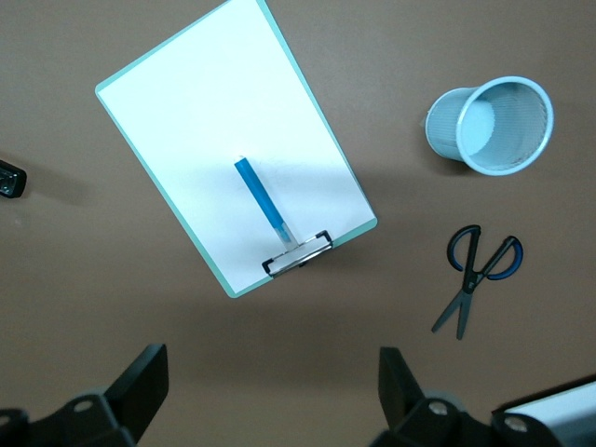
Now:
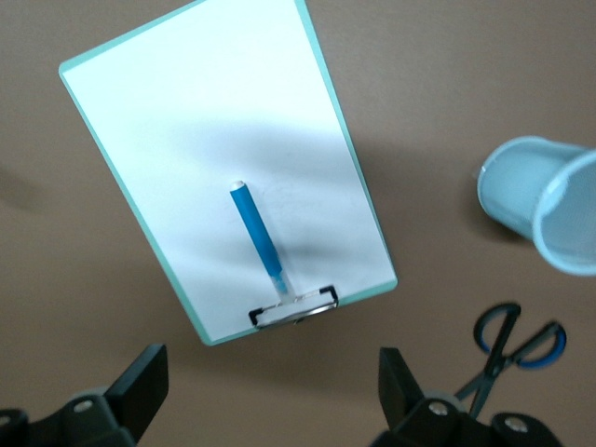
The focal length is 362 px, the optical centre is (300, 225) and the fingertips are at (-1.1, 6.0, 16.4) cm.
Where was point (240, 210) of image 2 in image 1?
[244, 177]
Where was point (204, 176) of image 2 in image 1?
[213, 156]
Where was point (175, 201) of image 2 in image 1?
[192, 179]
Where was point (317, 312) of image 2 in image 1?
[316, 255]
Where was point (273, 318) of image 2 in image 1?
[282, 265]
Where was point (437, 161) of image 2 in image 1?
[390, 118]
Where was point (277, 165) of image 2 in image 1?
[267, 138]
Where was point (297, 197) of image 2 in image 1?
[287, 162]
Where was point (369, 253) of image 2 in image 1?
[350, 200]
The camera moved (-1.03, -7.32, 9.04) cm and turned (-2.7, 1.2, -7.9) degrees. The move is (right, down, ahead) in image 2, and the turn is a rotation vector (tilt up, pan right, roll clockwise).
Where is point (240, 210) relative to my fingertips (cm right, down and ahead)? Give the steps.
Same point in image 1: (244, 177)
Lens distortion: small
Without the rotation = (244, 177) rotated by (2.7, -1.2, 7.9) degrees = (244, 152)
Shift in y = 152 - 210 = -58 px
Pixels from centre = 152 - 225 = -73 px
Depth = (focal length * move down - pixels from centre * move ahead) / shift = (362 * (-7.32) - (-73) * 9.04) / (-58) = (-2649.84 - (-659.92)) / (-58) = -1989.92 / (-58) = 34.3 cm
Right of the camera = (x - centre x) * depth / focal length = (240 - 300) * 34.3 / 362 = -5.7 cm
Down from the camera = (y - centre y) * depth / focal length = (210 - 225) * 34.3 / 362 = -1.4 cm
Offset = (right, down, depth) - fingertips = (-5.7, -1.4, 34.3) - (-1.1, 6.0, 16.4) = (-4.6, -7.4, 17.9) cm
Between the fingers? no
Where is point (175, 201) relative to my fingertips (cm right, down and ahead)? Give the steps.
Same point in image 1: (192, 179)
Lens distortion: small
Without the rotation = (192, 179) rotated by (2.7, -1.2, 7.9) degrees = (191, 146)
Shift in y = 146 - 201 = -55 px
Pixels from centre = 146 - 225 = -79 px
Depth = (focal length * move down - pixels from centre * move ahead) / shift = (362 * (-7.32) - (-79) * 9.04) / (-55) = (-2649.84 - (-714.16)) / (-55) = -1935.68 / (-55) = 35.2 cm
Right of the camera = (x - centre x) * depth / focal length = (175 - 300) * 35.2 / 362 = -12.2 cm
Down from the camera = (y - centre y) * depth / focal length = (201 - 225) * 35.2 / 362 = -2.3 cm
Offset = (right, down, depth) - fingertips = (-12.2, -2.3, 35.2) - (-1.1, 6.0, 16.4) = (-11.1, -8.3, 18.8) cm
Between the fingers? no
